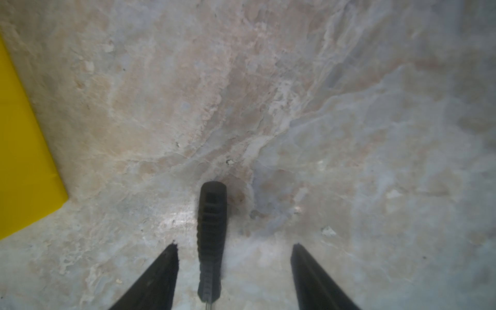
- Euclidean distance to the shallow yellow plastic bin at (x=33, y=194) from fingertips (mm): 118
- Image up/down needed from the tool axis for the screwdriver: down
- sideways offset of the screwdriver from fingertips (mm): left: 18
